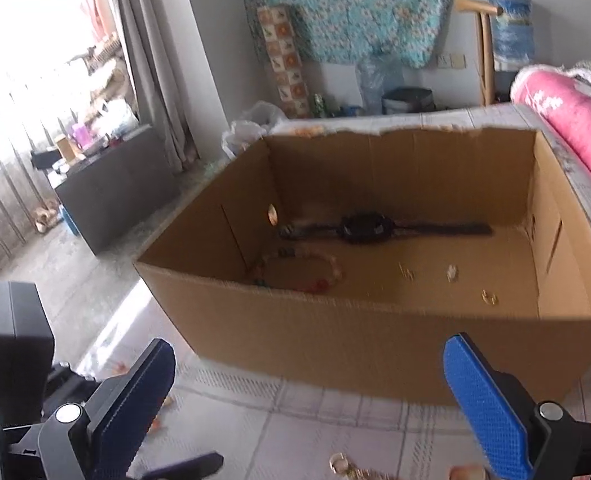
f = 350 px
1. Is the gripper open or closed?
The gripper is open.
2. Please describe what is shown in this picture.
A gripper with blue-padded fingers is positioned in front of an open cardboard box holding a black watch, a beaded bracelet and several small trinkets, in a room with a curtain and assorted household items in the background.
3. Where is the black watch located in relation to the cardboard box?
Inside the cardboard box
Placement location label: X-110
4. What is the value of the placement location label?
X-110
5. Measure how far the black watch seen at 367,228 and the gold clasp charm seen at 351,467 are from each other. No need to be exact.
24cm.
6. Can you tell if the point seen at 114,184 is closer to the camera than the open cardboard box seen at 367,337?
Nope.
7. Depth to the spot at pixel 392,5, please. No need to be exact.
160cm.
8. In the actual world, the point seen at 114,184 is how far from the open cardboard box seen at 367,337? No need to be exact.
157cm.
